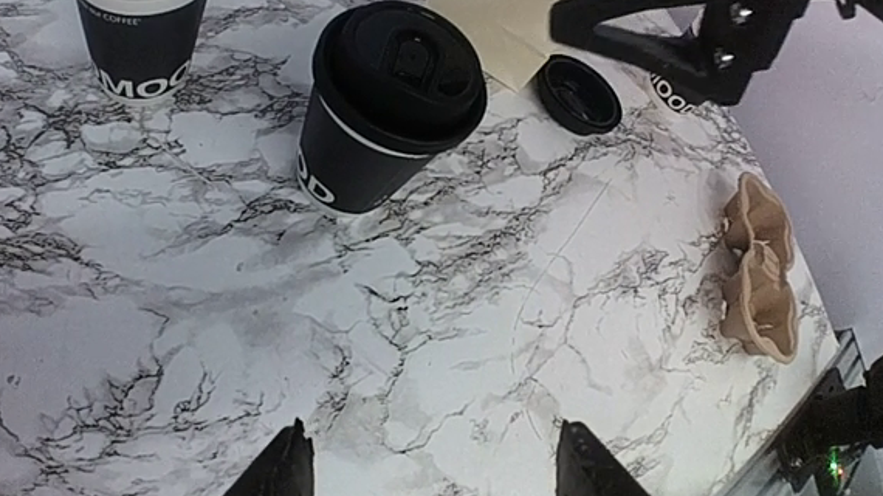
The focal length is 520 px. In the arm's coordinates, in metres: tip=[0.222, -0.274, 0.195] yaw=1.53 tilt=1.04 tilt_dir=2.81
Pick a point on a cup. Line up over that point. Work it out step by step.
Cup: at (400, 92)
Spot straight below the gripper: (277, 452)
Error right in the picture ≈ 0.016 m
Error up in the picture ≈ 0.146 m
Picture right, in the arm's axes = (cos(yaw), sin(yaw)) = (cos(1.53), sin(1.53)) = (0.041, 0.999)
Picture up, in the arm's axes = (-sin(yaw), cos(yaw)) = (-0.999, 0.041)
Move = error right × picture right + error up × picture up = 0.016 × (0.041, 0.999) + 0.146 × (-0.999, 0.041) = (-0.145, 0.022) m
New position = tip + move = (0.222, -0.274) + (-0.145, 0.022) = (0.077, -0.252) m
Distance to move = √((-0.145)² + 0.022²) = 0.147 m
Already lined up (within 0.02 m)? 0.147 ≥ 0.02, so no
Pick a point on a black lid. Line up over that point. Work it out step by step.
Black lid: at (580, 98)
Spot straight below the gripper: (277, 452)
Error right in the picture ≈ 0.240 m
Error up in the picture ≈ 0.306 m
Picture right, in the arm's axes = (cos(yaw), sin(yaw)) = (cos(1.53), sin(1.53)) = (0.041, 0.999)
Picture up, in the arm's axes = (-sin(yaw), cos(yaw)) = (-0.999, 0.041)
Move = error right × picture right + error up × picture up = 0.240 × (0.041, 0.999) + 0.306 × (-0.999, 0.041) = (-0.296, 0.252) m
New position = tip + move = (0.222, -0.274) + (-0.296, 0.252) = (-0.074, -0.022) m
Distance to move = √((-0.296)² + 0.252²) = 0.389 m
Already lined up (within 0.02 m)? 0.389 ≥ 0.02, so no
